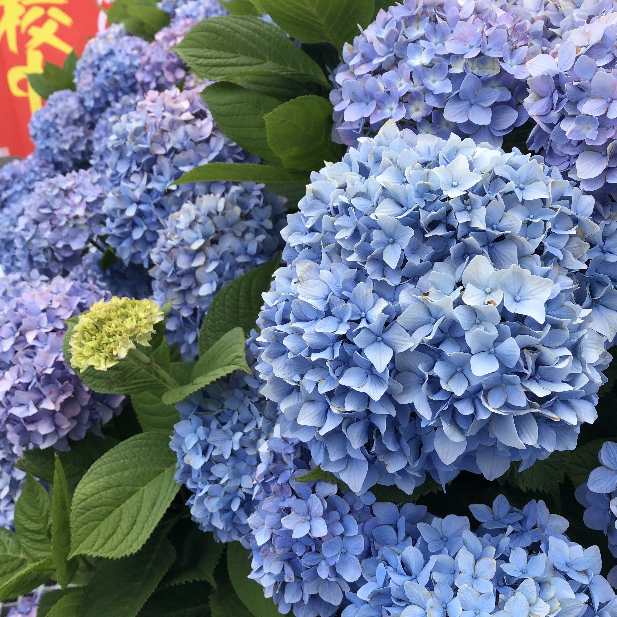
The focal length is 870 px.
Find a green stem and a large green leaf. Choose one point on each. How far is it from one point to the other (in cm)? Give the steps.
Green stem: pixel (156, 367), depth ≈ 63.1 cm
Large green leaf: pixel (245, 51), depth ≈ 69.8 cm
Gap across the image ≈ 25.7 cm
Depth gap = 69.8 - 63.1 = 6.7 cm
Distance = sqrt(gap across the image^2 + depth gap^2) = sqrt(25.7^2 + 6.7^2) = 26.6 cm
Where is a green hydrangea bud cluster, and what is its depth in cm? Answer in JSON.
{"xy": [112, 331], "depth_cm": 57.5}
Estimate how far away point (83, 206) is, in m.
0.807
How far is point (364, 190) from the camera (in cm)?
51.6
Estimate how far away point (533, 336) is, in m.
0.474
